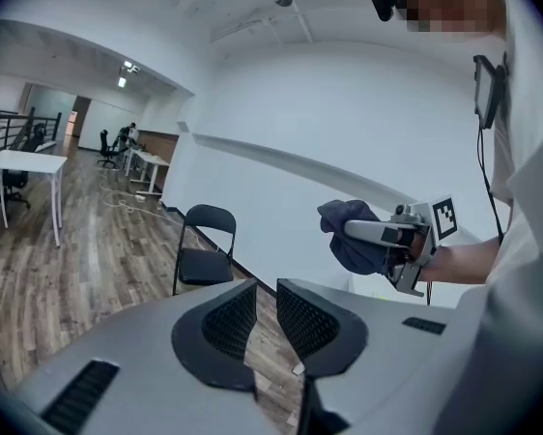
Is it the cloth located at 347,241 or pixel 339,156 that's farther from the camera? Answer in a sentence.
Pixel 339,156 is farther.
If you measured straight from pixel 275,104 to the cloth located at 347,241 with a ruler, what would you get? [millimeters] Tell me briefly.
Best guess: 1741 millimetres.
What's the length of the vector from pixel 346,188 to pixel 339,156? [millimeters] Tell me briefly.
297 millimetres or so.
